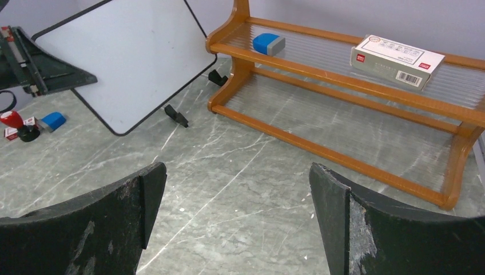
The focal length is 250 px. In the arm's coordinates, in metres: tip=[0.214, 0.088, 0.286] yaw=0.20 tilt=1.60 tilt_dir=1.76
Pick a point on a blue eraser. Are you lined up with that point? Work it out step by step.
Blue eraser: pixel (268, 42)
Going straight down, the gripper lands: below the image
Gap right in the image ≈ 0.035 m
Gap up in the image ≈ 0.343 m
Image right, in the arm's axes = (cos(yaw), sin(yaw)) = (cos(0.20), sin(0.20)) = (0.980, 0.199)
Image up, in the arm's axes = (-sin(yaw), cos(yaw)) = (-0.199, 0.980)
Move = gap right × image right + gap up × image up = 0.035 × (0.980, 0.199) + 0.343 × (-0.199, 0.980) = (-0.034, 0.343) m
Target = tip + move = (0.214, 0.088) + (-0.034, 0.343) = (0.180, 0.431) m
Distance to move = √((-0.034)² + 0.343²) = 0.345 m
Lined up (within 0.02 m)? 0.345 ≥ 0.02, so no
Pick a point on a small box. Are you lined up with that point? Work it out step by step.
Small box: pixel (405, 64)
Going straight down, the gripper lands: below the image
Gap right in the image ≈ 0.223 m
Gap up in the image ≈ 0.222 m
Image right, in the arm's axes = (cos(yaw), sin(yaw)) = (cos(0.20), sin(0.20)) = (0.980, 0.199)
Image up, in the arm's axes = (-sin(yaw), cos(yaw)) = (-0.199, 0.980)
Move = gap right × image right + gap up × image up = 0.223 × (0.980, 0.199) + 0.222 × (-0.199, 0.980) = (0.174, 0.262) m
Target = tip + move = (0.214, 0.088) + (0.174, 0.262) = (0.388, 0.350) m
Distance to move = √(0.174² + 0.262²) = 0.315 m
Lined up (within 0.02 m)? 0.315 ≥ 0.02, so no
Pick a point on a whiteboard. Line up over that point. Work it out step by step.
Whiteboard: pixel (132, 40)
Going straight down, the gripper lands: below the image
Gap right in the image ≈ -0.226 m
Gap up in the image ≈ 0.373 m
Image right, in the arm's axes = (cos(yaw), sin(yaw)) = (cos(0.20), sin(0.20)) = (0.980, 0.199)
Image up, in the arm's axes = (-sin(yaw), cos(yaw)) = (-0.199, 0.980)
Move = gap right × image right + gap up × image up = -0.226 × (0.980, 0.199) + 0.373 × (-0.199, 0.980) = (-0.296, 0.321) m
Target = tip + move = (0.214, 0.088) + (-0.296, 0.321) = (-0.082, 0.409) m
Distance to move = √((-0.296)² + 0.321²) = 0.437 m
Lined up already (within 0.02 m)? 0.437 ≥ 0.02, so no
